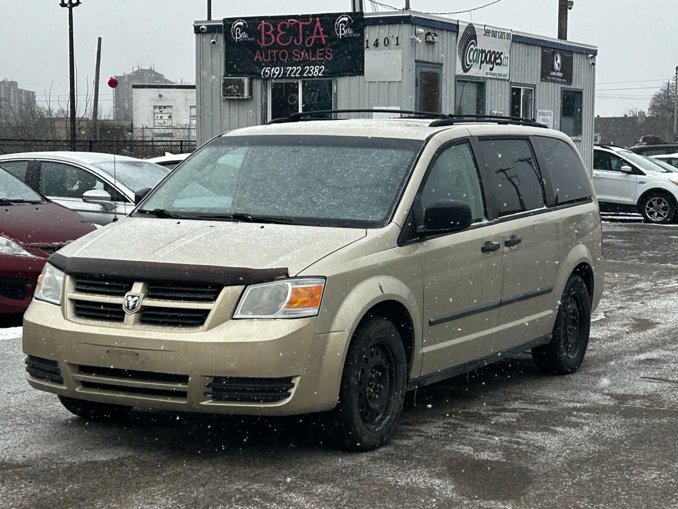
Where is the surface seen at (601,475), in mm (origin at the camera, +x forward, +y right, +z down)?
(5051, 1244, 1044)

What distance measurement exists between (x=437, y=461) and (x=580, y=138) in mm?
23265

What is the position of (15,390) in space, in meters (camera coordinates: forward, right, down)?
(6.72, -2.04, 0.86)

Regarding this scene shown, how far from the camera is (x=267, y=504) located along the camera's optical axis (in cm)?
451

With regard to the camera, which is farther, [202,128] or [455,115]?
[202,128]

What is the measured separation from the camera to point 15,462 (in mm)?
5156

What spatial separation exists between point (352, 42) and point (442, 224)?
15.7m

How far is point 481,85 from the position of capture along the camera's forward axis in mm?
23250

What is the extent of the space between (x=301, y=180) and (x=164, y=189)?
0.93 metres

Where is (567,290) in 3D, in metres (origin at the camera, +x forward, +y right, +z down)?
(7.49, 1.60, 0.25)

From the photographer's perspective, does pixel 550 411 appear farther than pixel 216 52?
No

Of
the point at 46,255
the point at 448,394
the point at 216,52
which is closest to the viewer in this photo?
the point at 448,394

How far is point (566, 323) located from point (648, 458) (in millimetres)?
2269

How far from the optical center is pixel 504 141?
6.98 m

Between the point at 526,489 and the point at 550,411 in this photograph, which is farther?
the point at 550,411

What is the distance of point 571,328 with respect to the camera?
7688 millimetres

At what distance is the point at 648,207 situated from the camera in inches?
897

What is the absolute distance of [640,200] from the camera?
75.0 feet

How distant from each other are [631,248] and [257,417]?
12506 mm

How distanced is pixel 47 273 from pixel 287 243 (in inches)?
50.1

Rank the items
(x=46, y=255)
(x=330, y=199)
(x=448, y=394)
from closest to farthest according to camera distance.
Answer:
(x=330, y=199) < (x=448, y=394) < (x=46, y=255)

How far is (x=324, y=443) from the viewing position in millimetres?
5391

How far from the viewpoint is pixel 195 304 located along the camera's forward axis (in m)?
4.93
